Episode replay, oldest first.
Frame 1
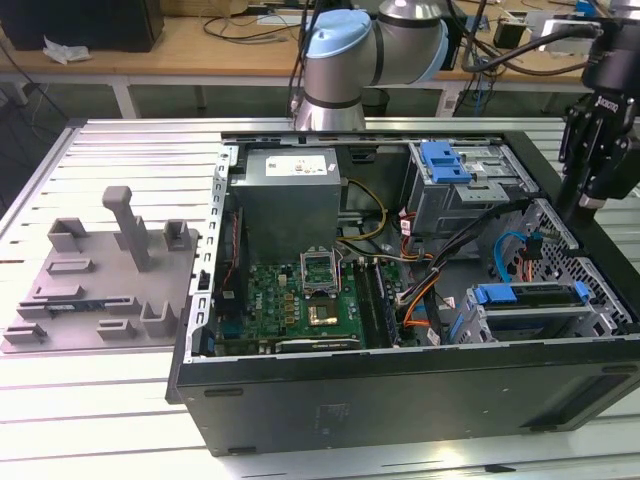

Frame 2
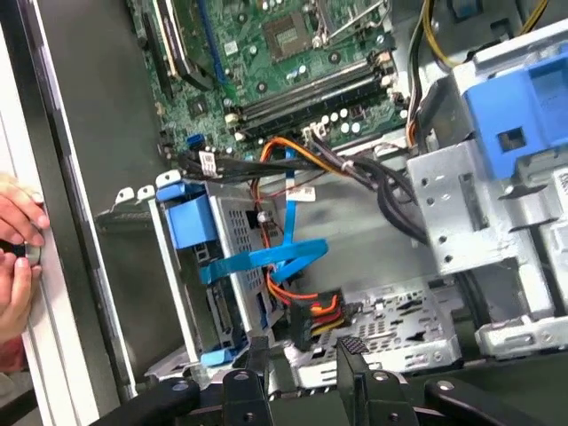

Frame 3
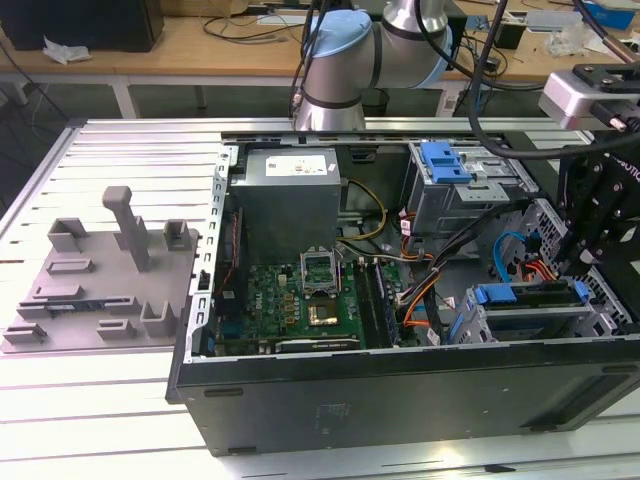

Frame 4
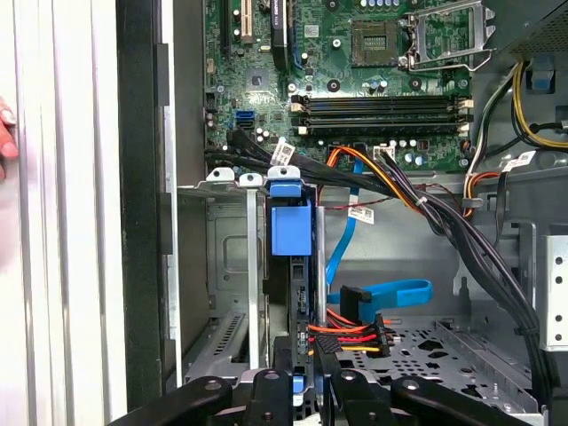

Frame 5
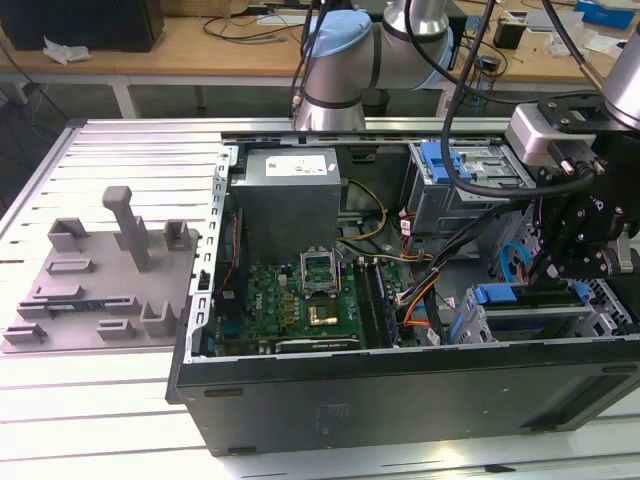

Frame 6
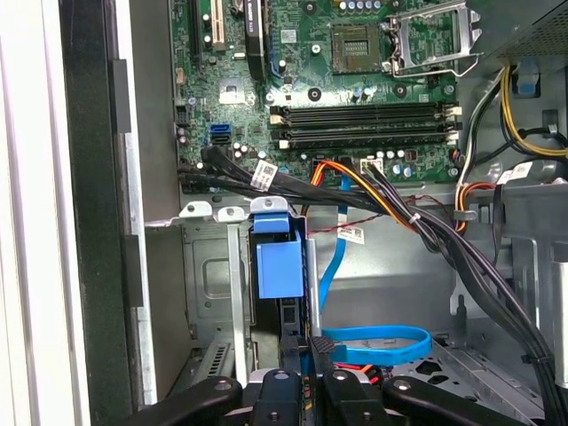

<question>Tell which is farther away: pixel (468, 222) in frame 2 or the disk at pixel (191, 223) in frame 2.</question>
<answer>the disk at pixel (191, 223) in frame 2</answer>
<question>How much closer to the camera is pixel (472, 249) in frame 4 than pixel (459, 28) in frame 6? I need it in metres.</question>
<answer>0.058 metres</answer>
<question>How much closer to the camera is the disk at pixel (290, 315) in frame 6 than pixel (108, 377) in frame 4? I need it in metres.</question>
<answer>0.190 metres</answer>
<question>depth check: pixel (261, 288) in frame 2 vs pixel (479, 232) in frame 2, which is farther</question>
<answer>pixel (261, 288) in frame 2</answer>
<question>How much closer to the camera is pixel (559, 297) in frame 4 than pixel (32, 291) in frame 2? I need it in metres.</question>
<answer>0.265 metres</answer>
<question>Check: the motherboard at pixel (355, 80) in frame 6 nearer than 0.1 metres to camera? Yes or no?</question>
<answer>no</answer>
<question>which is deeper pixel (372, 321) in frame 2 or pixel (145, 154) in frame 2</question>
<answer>pixel (145, 154) in frame 2</answer>
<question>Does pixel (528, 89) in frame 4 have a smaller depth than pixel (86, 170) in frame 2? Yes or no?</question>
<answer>no</answer>
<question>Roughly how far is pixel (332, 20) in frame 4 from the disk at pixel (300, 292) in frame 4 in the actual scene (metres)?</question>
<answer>0.263 metres</answer>
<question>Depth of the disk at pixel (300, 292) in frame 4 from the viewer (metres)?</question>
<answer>0.198 metres</answer>
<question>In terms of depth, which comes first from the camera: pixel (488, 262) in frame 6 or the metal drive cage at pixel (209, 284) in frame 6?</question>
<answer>pixel (488, 262) in frame 6</answer>
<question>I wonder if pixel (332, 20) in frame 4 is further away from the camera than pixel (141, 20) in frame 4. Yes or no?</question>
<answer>yes</answer>
